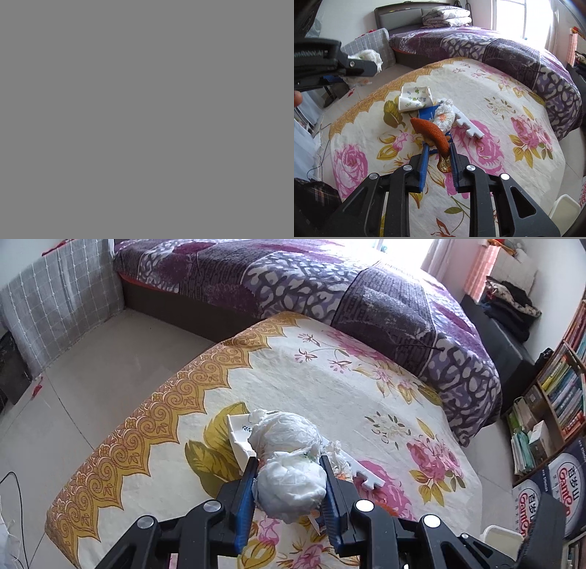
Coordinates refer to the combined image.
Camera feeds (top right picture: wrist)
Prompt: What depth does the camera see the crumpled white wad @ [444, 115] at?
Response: That's 8.0in.

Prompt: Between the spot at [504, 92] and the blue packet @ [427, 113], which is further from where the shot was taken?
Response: Farther: the spot at [504, 92]

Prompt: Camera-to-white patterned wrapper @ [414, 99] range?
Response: It's 10.2in away.

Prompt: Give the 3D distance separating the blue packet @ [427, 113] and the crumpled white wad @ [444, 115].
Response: approx 2.1in

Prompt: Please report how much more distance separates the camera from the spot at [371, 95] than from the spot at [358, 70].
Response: About 10.3in.

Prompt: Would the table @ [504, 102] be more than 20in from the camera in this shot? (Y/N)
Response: N

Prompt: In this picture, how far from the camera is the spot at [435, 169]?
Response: Depth: 7.2in.

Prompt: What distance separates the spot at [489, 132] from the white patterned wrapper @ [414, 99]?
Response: About 7.2in.

